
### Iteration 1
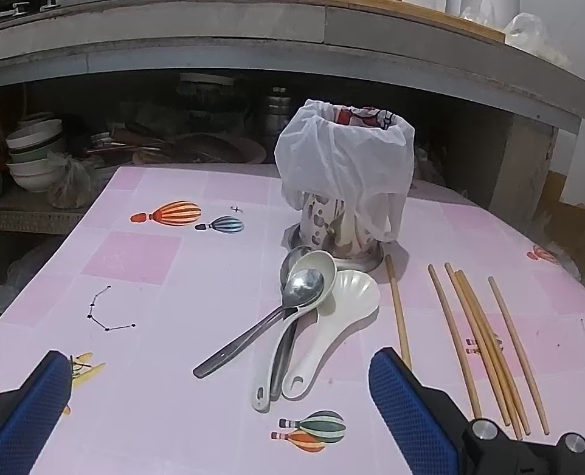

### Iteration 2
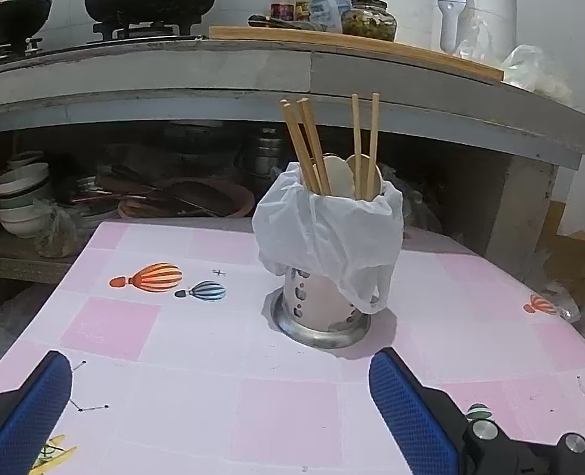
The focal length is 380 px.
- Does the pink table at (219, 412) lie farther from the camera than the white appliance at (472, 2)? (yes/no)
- no
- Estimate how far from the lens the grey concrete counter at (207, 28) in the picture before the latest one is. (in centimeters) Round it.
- 45 centimetres
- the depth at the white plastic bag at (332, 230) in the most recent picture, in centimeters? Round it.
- 33 centimetres
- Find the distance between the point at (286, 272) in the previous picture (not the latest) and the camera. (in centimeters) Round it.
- 39 centimetres
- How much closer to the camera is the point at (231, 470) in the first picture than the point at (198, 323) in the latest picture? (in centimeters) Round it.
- 19 centimetres
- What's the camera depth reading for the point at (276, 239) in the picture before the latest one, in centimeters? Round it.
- 47 centimetres
